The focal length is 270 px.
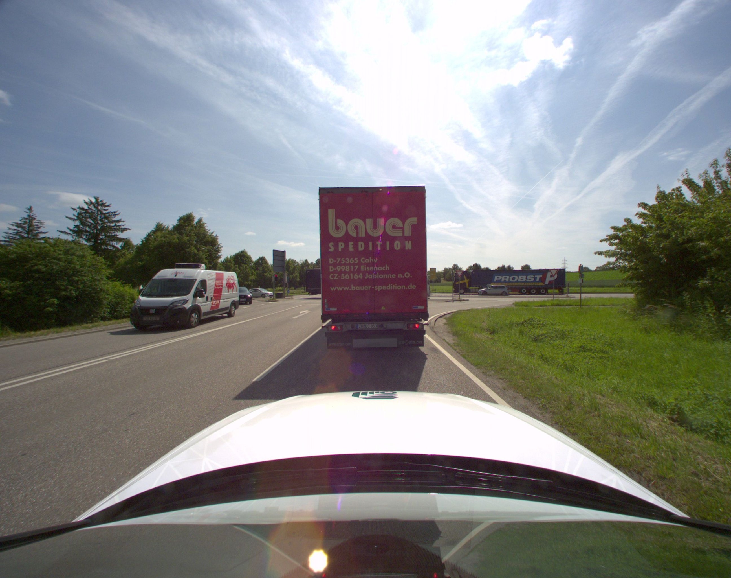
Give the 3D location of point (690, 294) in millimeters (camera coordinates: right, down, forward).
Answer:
(10121, 234, 8651)

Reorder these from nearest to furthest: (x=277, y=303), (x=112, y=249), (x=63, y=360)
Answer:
(x=63, y=360)
(x=277, y=303)
(x=112, y=249)

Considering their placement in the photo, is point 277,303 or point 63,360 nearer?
point 63,360

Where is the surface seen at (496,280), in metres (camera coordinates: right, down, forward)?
(20.47, -1.11, 44.46)

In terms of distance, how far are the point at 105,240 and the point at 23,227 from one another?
10581 millimetres

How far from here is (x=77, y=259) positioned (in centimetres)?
1431

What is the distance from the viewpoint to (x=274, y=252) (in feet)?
116

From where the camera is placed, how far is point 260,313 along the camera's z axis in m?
16.6

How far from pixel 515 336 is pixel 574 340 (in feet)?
5.14

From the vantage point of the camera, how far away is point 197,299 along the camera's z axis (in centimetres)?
1119

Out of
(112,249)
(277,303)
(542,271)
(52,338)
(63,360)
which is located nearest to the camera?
(63,360)

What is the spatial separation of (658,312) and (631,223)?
334 cm

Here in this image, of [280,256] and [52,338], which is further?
[280,256]

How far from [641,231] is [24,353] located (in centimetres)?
2036

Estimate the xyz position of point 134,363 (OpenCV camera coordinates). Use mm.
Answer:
(-4921, 1576, 5706)

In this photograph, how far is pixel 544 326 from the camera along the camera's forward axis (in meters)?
10.2

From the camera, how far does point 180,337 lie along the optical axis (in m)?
8.60

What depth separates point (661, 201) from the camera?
9.91 m

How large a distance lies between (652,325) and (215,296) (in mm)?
16727

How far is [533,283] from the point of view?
4274 cm

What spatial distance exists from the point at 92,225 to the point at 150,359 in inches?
2436

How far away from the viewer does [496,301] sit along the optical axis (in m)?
27.3

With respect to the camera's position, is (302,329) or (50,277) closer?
(302,329)
